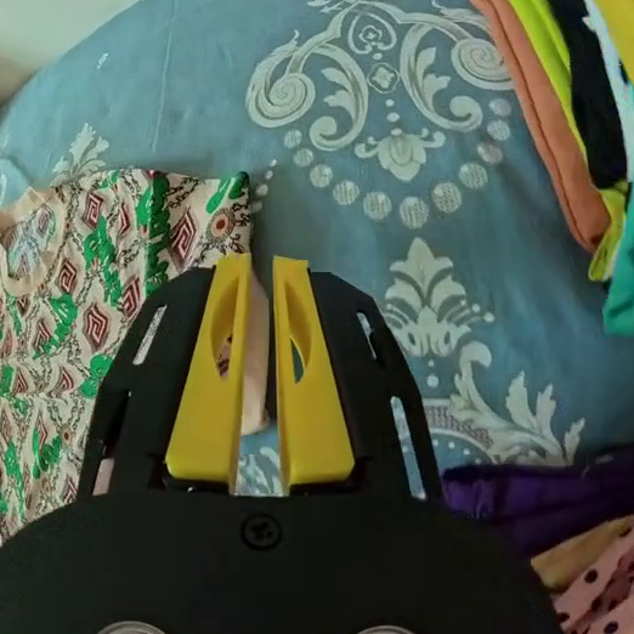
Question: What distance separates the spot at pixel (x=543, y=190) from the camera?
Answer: 6.1 in

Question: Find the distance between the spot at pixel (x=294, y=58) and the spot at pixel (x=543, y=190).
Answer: 7.9 in

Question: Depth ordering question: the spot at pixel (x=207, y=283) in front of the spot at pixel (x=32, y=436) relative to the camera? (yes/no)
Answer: Yes

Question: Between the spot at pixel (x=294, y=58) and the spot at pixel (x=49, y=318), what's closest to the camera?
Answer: The spot at pixel (x=294, y=58)

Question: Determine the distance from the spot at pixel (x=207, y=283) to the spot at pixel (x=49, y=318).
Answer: 11.1 in

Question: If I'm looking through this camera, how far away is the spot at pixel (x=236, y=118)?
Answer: 8.8 in

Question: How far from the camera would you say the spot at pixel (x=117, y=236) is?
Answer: 9.6 in

